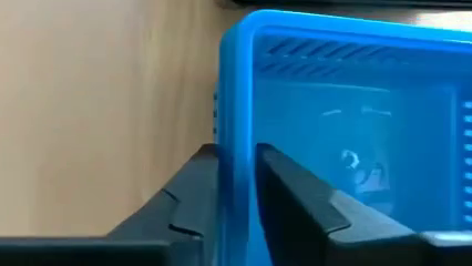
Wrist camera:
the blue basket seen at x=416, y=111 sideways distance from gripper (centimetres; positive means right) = +10.3
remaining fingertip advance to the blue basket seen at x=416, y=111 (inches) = 3.6
